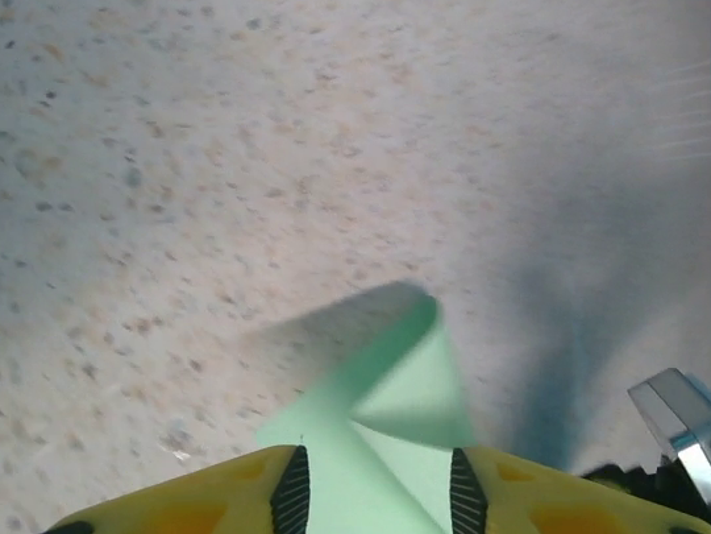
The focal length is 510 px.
- From the camera, how far is point (69, 239) in cm?
- 12.6cm
- What's the length of the vector from point (303, 415) to point (191, 3) in cm?
- 13.1cm
- Is the camera more than 10cm away from point (457, 413)?
- yes
- How much distance lies between point (457, 413) and point (522, 314), point to point in cm?
- 7.2cm
- Nearer to camera: point (631, 314), or point (191, 3)?
- point (191, 3)
